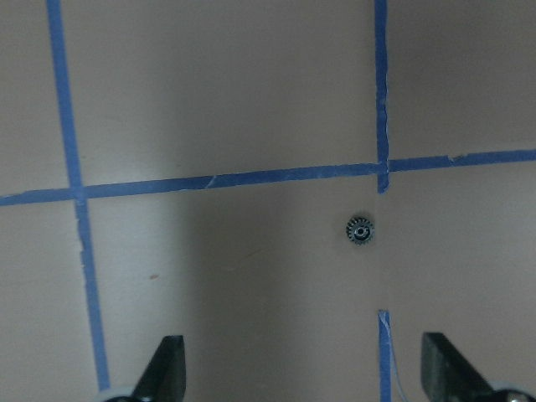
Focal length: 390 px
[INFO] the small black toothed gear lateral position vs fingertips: Right: 6.1 centimetres.
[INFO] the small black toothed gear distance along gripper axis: 16.4 centimetres.
